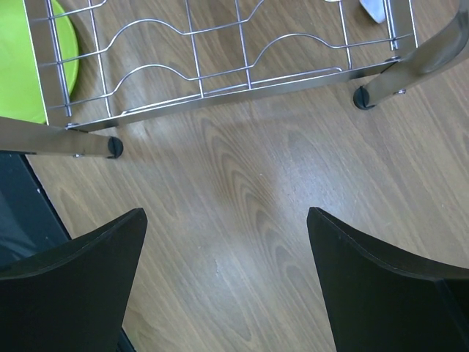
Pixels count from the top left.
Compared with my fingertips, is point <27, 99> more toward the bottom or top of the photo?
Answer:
Top
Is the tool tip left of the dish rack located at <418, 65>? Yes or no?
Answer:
Yes
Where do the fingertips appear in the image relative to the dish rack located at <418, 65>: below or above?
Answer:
Below
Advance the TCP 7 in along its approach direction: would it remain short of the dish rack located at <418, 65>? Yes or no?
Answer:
No
